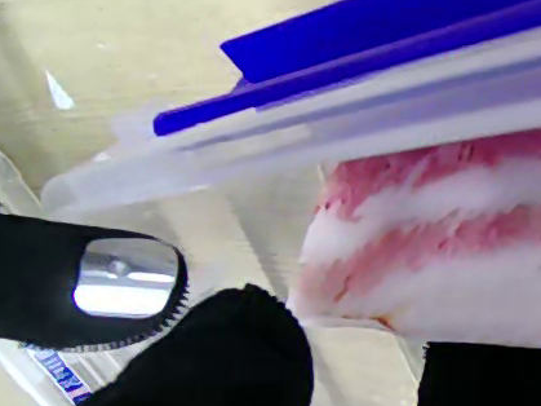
what depth is point [110, 10] at
Give it in centimeters. Digits only.
Answer:
21.4
hey which is further back, point [110, 100] or point [29, 203]
Answer:
point [29, 203]
Calculate the distance from point [194, 8] to point [110, 100]. Give it in centimeters. Digits only.
Answer:
5.3
